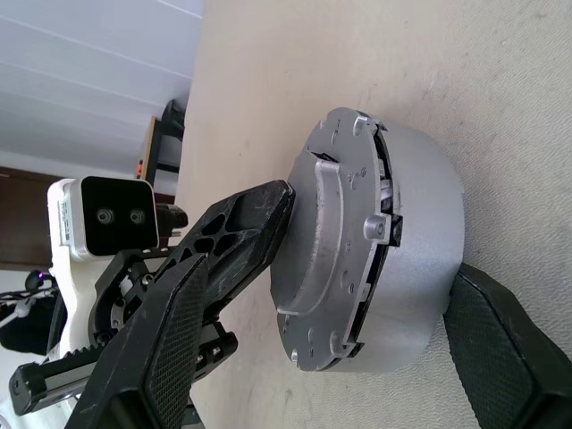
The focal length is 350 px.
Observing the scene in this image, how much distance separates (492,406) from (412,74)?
0.396 feet

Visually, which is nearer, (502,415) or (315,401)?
(502,415)

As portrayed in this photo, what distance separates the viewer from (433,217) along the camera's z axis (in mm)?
88

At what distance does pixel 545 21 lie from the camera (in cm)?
9.9

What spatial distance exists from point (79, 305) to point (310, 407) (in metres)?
0.120

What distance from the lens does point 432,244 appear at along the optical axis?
87 mm

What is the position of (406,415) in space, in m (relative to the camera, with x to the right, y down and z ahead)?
(0.041, 0.066, 0.115)

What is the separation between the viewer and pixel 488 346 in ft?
0.236

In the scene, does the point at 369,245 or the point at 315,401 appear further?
the point at 315,401

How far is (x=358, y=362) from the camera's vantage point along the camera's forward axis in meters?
0.095

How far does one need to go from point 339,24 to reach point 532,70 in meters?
0.126

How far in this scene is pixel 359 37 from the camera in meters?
0.181

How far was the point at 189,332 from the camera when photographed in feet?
0.256

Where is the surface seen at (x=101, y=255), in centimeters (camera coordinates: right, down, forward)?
(-8.5, 2.0, 16.6)

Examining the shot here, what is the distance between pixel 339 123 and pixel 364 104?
0.066m

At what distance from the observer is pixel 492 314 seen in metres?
0.072

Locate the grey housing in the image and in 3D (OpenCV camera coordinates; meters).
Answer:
(412, 232), at (0.031, 0.005, 0.085)

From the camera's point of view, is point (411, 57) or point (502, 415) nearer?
point (502, 415)
